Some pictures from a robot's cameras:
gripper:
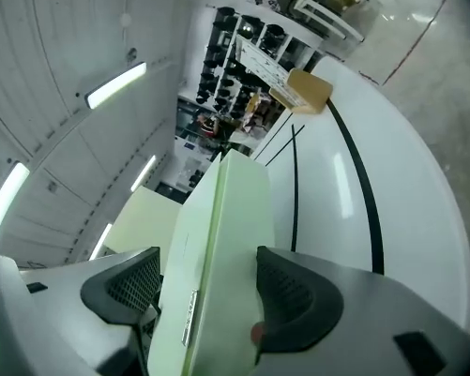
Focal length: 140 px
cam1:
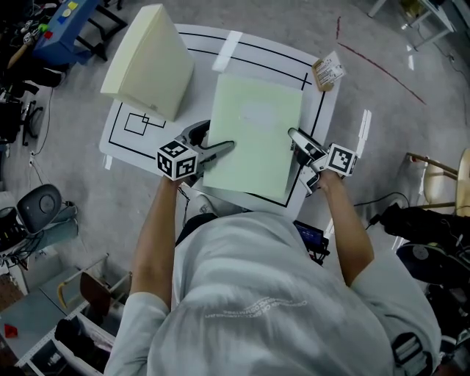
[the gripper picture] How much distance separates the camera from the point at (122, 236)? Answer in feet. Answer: 1.2 feet
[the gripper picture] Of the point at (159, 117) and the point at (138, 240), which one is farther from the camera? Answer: the point at (159, 117)
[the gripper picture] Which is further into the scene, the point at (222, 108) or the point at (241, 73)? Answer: the point at (222, 108)
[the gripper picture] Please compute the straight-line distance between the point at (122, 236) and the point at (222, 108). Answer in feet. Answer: 10.1 feet
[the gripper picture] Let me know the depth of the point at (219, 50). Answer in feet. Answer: 6.1 feet
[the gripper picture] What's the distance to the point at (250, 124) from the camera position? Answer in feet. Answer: 7.6 feet
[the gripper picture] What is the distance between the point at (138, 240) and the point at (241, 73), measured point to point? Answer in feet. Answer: 8.7 feet
